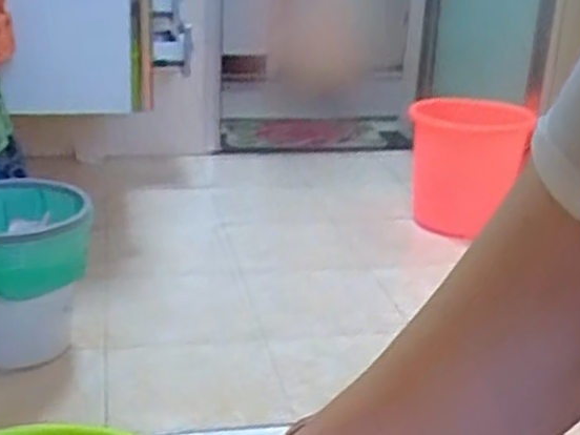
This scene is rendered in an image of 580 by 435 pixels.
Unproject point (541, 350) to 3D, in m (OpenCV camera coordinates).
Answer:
(0.092, 0.049, 0.288)

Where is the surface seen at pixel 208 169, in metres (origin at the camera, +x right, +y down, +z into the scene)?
(-0.237, -0.139, 2.252)

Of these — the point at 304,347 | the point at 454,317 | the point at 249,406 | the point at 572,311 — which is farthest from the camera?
the point at 304,347

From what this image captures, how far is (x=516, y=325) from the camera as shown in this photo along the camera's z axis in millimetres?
291

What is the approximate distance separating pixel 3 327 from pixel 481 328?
44.05 inches

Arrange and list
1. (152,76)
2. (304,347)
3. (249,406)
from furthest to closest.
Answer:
(152,76)
(304,347)
(249,406)

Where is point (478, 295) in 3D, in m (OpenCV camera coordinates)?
(0.074, 0.031, 0.307)

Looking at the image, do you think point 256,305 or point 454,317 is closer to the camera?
point 454,317

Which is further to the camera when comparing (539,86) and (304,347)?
(539,86)

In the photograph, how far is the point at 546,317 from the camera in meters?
0.286

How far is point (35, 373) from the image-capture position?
1304mm

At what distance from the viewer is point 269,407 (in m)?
1.258

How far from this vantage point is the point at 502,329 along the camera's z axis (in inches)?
11.57

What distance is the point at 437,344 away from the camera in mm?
316

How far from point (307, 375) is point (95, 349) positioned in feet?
1.276

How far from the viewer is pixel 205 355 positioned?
4.530 feet

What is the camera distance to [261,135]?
2.721 metres

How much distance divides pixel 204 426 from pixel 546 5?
1.351 metres

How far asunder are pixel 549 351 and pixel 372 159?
2225mm

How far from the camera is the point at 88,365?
1.319 meters

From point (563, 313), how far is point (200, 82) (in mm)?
2169

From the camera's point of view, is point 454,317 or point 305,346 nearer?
point 454,317

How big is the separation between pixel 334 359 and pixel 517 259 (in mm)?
1142
